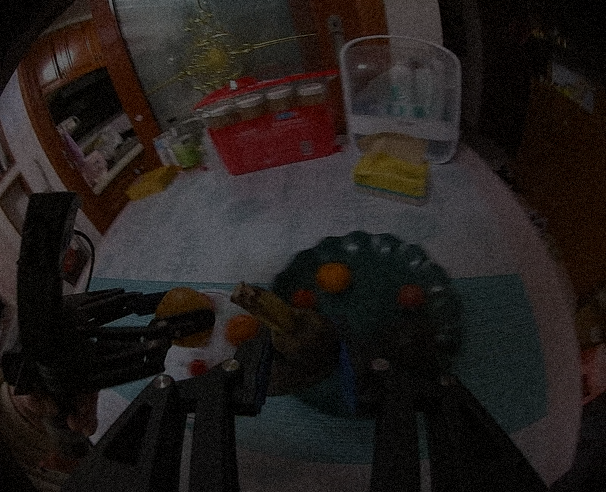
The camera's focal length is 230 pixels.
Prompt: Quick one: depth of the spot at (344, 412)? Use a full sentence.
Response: The spot at (344, 412) appears at a camera distance of 7.4 inches.

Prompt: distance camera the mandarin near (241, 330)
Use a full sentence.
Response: The mandarin near (241, 330) is at a depth of 9.9 inches.

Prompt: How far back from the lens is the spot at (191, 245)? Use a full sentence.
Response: From the viewpoint of this photo, the spot at (191, 245) is 16.4 inches away.

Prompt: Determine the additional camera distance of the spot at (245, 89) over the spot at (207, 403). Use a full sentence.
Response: The range offset of the spot at (245, 89) beyond the spot at (207, 403) is 12.9 inches.

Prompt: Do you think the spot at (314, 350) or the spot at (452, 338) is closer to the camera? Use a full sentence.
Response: Of the spot at (314, 350) and the spot at (452, 338), nearest the camera position is the spot at (314, 350).

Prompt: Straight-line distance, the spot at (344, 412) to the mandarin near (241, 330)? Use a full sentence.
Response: In the real scene, the spot at (344, 412) and the mandarin near (241, 330) are separated by 5.7 inches, point to point.

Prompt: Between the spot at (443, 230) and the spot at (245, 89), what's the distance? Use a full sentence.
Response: As the crow flies, the spot at (443, 230) to the spot at (245, 89) is 18.7 inches.

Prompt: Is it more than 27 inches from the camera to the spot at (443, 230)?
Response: no

